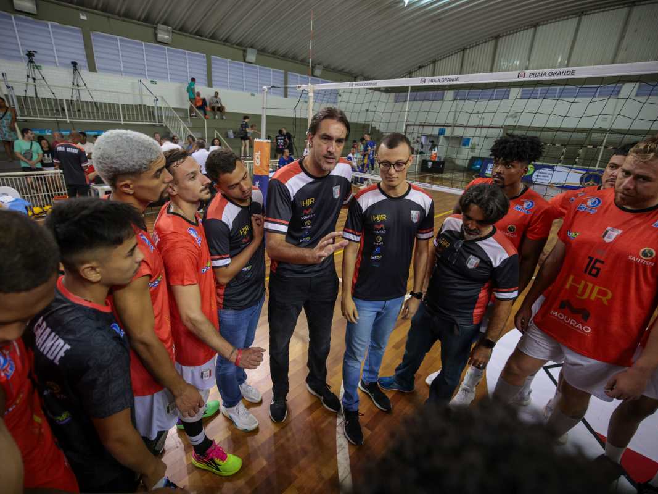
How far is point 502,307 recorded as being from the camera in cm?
205

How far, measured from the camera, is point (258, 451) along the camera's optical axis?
7.11 ft

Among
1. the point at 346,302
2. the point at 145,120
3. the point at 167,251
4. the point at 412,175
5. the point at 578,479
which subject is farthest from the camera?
the point at 412,175

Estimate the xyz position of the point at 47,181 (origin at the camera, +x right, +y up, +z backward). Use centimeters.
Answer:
(-646, 151, -675)

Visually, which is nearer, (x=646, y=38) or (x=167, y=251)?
(x=167, y=251)

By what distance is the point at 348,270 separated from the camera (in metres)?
2.08

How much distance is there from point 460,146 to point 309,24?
34.8 feet

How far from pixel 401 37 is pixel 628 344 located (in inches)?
727

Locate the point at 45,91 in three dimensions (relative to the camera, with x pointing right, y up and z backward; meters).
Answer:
(-9.52, 5.23, -9.90)

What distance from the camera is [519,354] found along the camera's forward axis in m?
2.19

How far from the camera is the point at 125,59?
1156 centimetres

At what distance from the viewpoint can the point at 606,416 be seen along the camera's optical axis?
105 inches

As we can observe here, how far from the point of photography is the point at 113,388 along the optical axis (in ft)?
3.19

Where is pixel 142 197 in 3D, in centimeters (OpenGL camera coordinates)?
(-94, 25, -150)

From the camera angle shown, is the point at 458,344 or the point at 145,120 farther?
the point at 145,120

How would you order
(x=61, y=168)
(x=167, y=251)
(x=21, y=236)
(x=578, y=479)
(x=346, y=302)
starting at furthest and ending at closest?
1. (x=61, y=168)
2. (x=346, y=302)
3. (x=167, y=251)
4. (x=21, y=236)
5. (x=578, y=479)

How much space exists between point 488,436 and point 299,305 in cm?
184

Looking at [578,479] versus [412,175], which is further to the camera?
[412,175]

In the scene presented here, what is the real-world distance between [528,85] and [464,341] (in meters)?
18.6

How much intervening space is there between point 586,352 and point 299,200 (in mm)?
1931

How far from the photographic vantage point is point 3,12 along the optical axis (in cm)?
897

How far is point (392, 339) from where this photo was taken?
3529mm

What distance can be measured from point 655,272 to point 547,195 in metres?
11.9
